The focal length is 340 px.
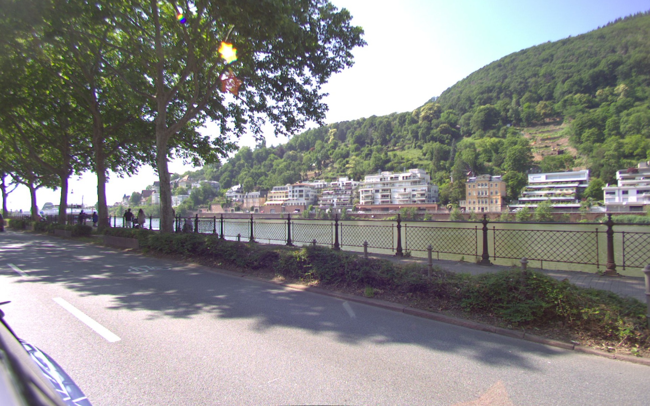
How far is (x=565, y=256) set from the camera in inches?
301

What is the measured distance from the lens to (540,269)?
7.86 m

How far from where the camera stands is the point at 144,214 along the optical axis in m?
24.9

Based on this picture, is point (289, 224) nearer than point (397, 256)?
No

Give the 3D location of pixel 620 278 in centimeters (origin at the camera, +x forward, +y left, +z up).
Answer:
(677, -602, -150)

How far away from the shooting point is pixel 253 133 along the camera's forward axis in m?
21.3

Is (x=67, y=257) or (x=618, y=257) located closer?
(x=618, y=257)

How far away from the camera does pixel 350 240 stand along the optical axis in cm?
1161

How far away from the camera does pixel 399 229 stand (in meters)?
10.4

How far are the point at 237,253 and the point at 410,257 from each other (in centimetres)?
511

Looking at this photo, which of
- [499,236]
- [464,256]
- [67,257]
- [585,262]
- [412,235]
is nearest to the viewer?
[585,262]

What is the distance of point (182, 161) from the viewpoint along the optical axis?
30397 millimetres

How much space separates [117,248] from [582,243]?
1617cm

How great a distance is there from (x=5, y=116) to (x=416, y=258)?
38429 mm

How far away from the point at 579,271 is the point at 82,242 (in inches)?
832

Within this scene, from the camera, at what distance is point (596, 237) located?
7300 millimetres

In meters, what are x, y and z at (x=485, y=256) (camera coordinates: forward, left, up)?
(8.69, -4.27, -1.37)

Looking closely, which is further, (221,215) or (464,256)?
(221,215)

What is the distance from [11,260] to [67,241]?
10241mm

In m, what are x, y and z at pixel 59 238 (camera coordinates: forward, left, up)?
(21.32, 16.46, -2.24)

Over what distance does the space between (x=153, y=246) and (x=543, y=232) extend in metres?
12.2

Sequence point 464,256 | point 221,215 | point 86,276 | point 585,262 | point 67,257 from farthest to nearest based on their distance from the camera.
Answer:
1. point 221,215
2. point 67,257
3. point 464,256
4. point 86,276
5. point 585,262

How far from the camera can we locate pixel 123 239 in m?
14.7
